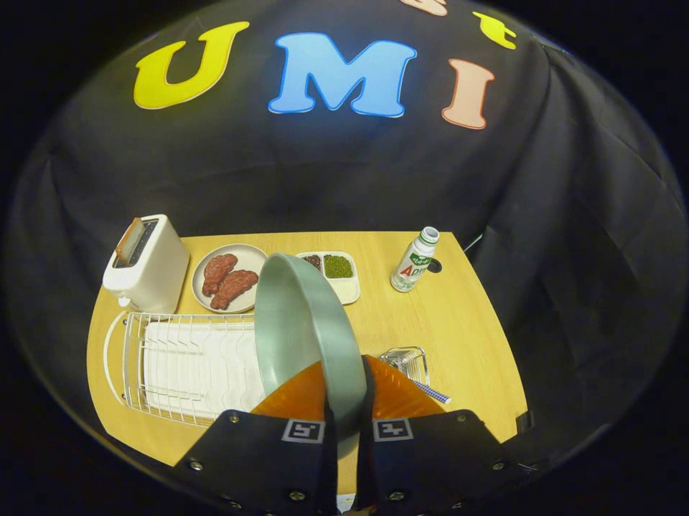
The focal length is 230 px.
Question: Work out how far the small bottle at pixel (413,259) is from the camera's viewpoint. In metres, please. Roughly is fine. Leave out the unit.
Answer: 0.46

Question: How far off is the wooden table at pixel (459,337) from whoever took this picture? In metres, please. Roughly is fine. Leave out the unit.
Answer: 0.48

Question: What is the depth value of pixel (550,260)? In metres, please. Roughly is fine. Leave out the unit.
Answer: 0.61

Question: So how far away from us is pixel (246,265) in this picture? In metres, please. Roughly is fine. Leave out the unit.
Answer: 0.54

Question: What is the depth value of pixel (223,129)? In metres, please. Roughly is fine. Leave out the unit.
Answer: 0.43

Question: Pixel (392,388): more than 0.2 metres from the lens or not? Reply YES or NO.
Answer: NO.

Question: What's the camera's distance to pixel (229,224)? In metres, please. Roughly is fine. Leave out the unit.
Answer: 0.67

